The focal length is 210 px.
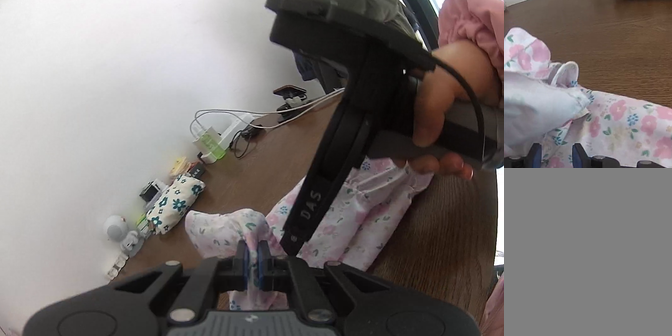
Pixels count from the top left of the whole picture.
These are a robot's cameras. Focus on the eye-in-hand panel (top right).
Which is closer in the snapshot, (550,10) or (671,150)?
(671,150)

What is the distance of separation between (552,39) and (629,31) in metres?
0.15

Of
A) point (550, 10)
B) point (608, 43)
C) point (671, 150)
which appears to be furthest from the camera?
point (550, 10)

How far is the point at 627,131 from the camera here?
16.9 cm

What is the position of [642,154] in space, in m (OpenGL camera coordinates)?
(0.044, -0.054, -0.156)

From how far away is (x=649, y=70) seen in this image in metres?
0.25

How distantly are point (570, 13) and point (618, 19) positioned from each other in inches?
5.78

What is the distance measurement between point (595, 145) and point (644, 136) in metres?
0.04

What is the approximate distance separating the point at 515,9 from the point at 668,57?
640mm

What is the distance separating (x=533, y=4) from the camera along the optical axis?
0.68m

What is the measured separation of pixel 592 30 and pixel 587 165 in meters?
0.31

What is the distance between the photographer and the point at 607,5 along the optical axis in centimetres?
44.8

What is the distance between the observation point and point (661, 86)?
0.22 m

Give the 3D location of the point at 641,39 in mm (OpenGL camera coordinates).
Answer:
(80, 66, -304)

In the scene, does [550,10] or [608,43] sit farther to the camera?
[550,10]

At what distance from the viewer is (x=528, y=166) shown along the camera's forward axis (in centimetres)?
8.7

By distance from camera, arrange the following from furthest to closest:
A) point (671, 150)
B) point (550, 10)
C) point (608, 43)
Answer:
point (550, 10), point (608, 43), point (671, 150)

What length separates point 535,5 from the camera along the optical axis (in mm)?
651

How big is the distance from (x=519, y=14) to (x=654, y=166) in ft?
2.14

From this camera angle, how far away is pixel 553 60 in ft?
1.09

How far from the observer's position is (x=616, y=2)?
452mm

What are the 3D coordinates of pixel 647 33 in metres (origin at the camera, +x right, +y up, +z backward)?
(0.093, 0.079, -0.314)
